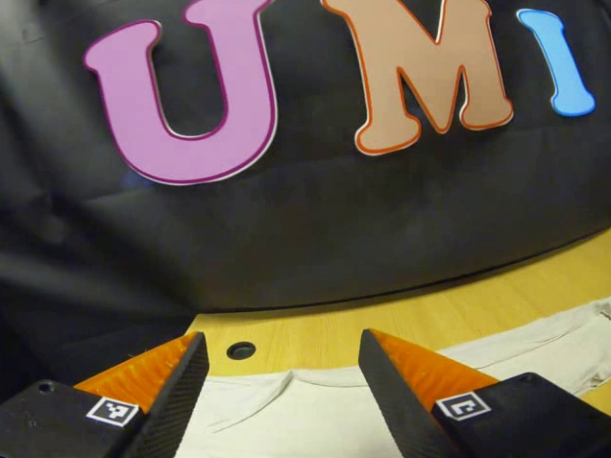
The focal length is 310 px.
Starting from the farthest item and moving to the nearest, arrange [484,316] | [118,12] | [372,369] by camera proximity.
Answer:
[484,316], [118,12], [372,369]

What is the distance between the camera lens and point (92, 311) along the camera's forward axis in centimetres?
50.4

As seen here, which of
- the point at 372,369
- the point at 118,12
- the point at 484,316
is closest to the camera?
the point at 372,369

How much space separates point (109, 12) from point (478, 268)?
887 millimetres

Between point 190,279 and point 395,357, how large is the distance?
0.488 m

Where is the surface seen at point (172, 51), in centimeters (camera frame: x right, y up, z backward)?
(-19.7, 30.1, -35.7)

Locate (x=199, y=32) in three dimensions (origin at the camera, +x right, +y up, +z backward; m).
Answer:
(-0.153, 0.328, -0.346)

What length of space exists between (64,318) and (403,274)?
69.7 centimetres

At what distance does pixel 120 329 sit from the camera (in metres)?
0.535

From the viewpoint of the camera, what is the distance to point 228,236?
491 millimetres

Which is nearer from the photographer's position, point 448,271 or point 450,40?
point 450,40

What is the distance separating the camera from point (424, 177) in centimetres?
47.3

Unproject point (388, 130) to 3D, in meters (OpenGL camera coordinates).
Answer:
(0.127, 0.165, -0.427)

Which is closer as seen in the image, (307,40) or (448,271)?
(307,40)

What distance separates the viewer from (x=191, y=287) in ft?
1.803

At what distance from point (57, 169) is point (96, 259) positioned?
0.689ft

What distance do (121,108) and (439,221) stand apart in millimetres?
578

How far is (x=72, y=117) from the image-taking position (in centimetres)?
38.2

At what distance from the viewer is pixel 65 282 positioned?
474 millimetres

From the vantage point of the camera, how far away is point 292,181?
1.493ft

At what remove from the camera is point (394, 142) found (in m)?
0.437

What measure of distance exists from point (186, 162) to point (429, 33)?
454 millimetres

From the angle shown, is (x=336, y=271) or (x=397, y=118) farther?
(x=336, y=271)
